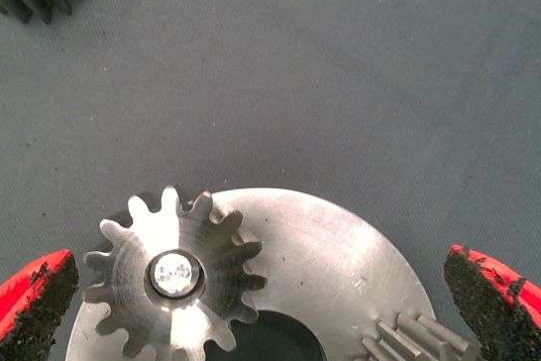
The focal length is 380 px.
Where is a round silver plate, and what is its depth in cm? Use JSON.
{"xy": [337, 275], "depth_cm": 13.7}
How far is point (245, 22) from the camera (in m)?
0.144
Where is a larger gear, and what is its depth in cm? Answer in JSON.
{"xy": [174, 285], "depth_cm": 10.8}
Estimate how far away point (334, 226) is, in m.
0.137
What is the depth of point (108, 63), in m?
0.141
